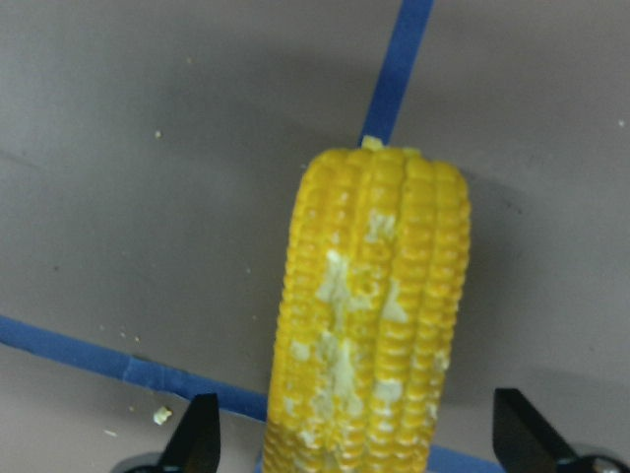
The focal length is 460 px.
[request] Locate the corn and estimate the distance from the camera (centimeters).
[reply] 370,325, 11.3 cm
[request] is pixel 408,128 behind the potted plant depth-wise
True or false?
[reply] not in frame
